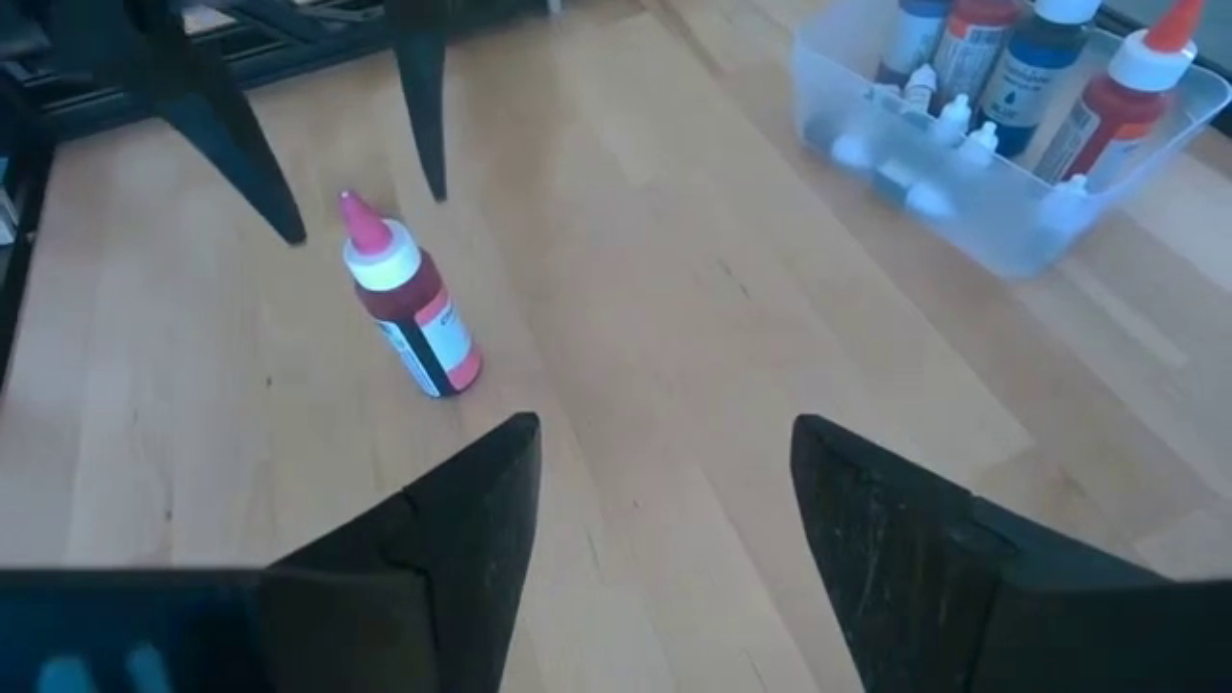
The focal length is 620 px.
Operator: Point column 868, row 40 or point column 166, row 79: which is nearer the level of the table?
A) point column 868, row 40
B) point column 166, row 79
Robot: A) point column 868, row 40
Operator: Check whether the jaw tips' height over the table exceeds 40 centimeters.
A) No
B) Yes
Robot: A) No
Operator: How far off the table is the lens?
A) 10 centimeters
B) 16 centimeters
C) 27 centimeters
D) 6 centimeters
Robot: C) 27 centimeters
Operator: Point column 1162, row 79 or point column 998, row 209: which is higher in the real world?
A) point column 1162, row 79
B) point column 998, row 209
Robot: A) point column 1162, row 79
